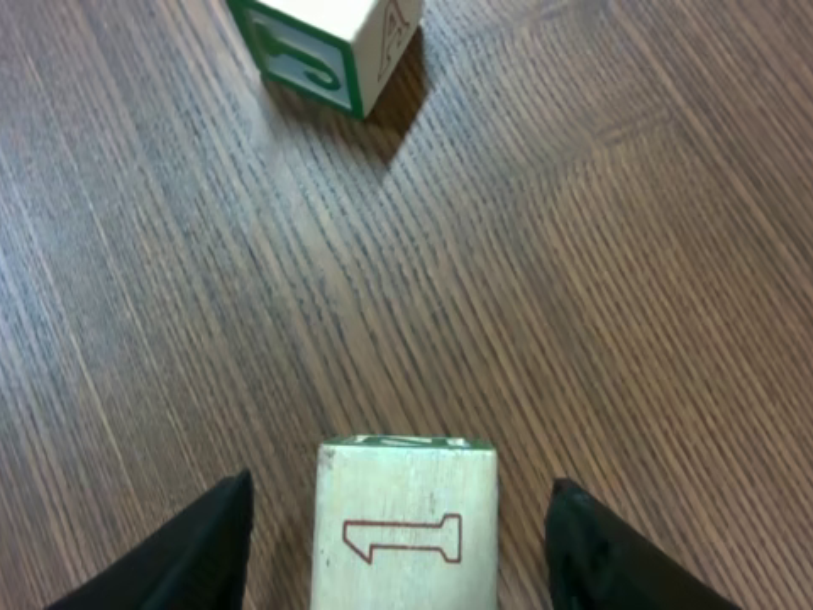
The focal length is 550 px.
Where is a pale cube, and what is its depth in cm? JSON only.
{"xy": [407, 502], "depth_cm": 8.9}
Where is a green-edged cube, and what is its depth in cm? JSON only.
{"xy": [327, 44], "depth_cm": 10.6}
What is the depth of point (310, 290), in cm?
12.5
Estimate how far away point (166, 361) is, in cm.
12.3
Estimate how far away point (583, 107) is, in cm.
13.2
